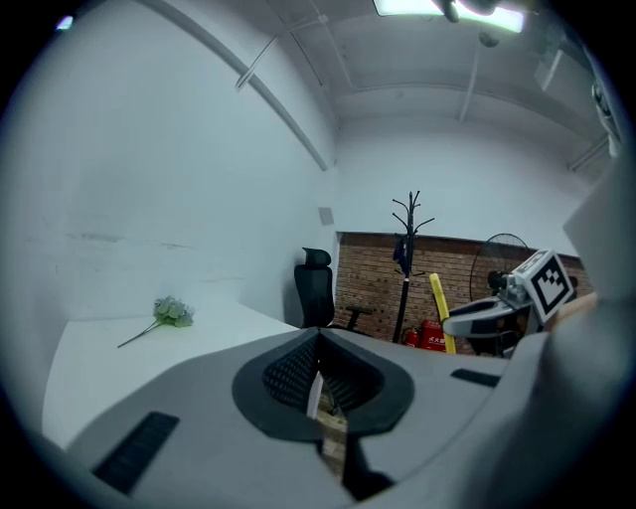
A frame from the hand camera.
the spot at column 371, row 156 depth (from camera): 1.7 m
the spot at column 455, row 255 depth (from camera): 1.4 m
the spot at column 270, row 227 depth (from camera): 1.0 m
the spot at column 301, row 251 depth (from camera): 1.4 m
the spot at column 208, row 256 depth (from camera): 0.6 m
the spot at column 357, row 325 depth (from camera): 1.8 m
